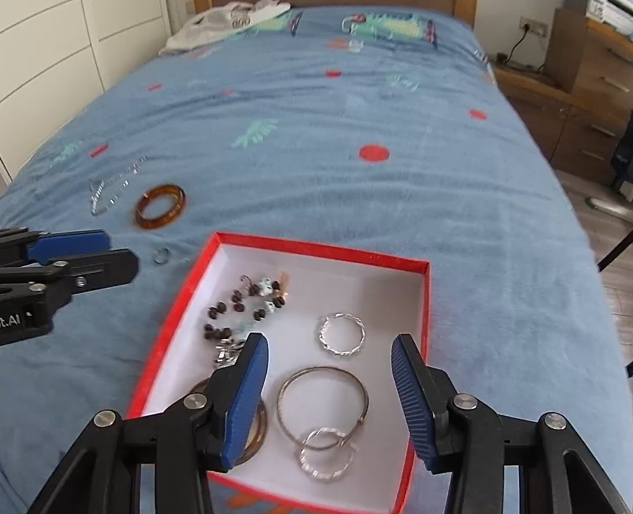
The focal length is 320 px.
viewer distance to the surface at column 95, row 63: 107.9 centimeters
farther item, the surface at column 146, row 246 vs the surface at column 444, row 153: the surface at column 444, row 153
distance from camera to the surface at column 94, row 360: 24.9 centimeters
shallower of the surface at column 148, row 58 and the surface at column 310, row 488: the surface at column 310, row 488
